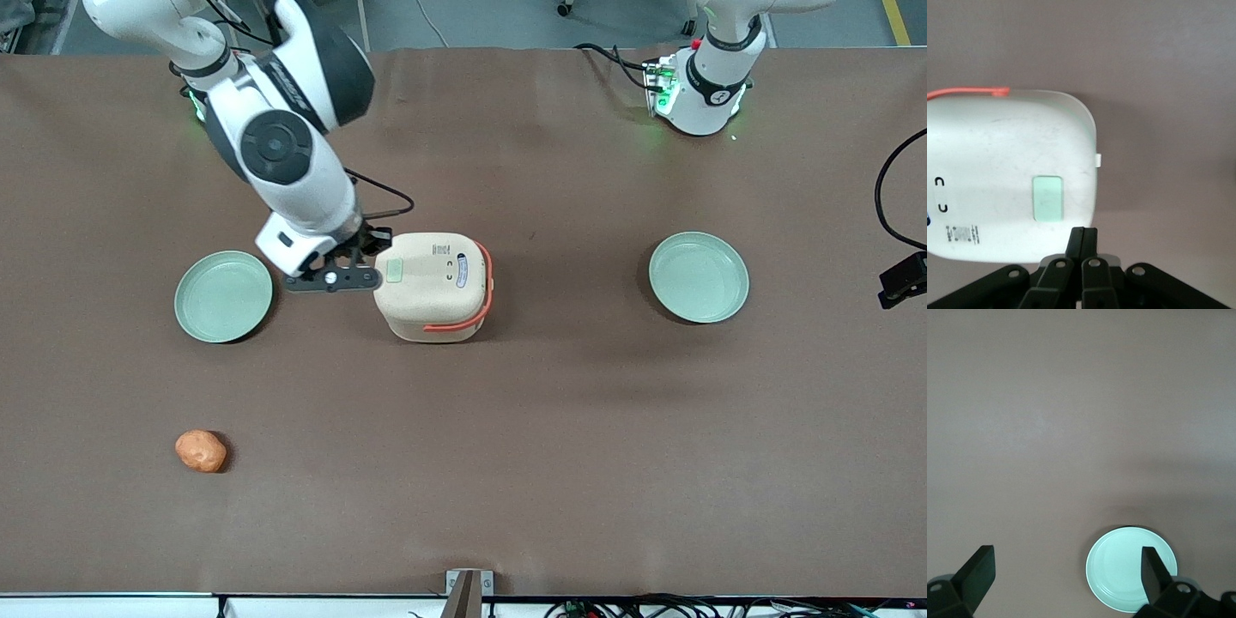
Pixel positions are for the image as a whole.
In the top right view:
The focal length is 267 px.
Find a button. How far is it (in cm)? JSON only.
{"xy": [1047, 198], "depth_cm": 23.5}
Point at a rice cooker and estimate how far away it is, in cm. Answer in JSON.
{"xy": [990, 172], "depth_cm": 22.6}
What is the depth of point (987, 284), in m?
0.10
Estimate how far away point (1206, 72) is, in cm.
38.3
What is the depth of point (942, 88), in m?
0.39
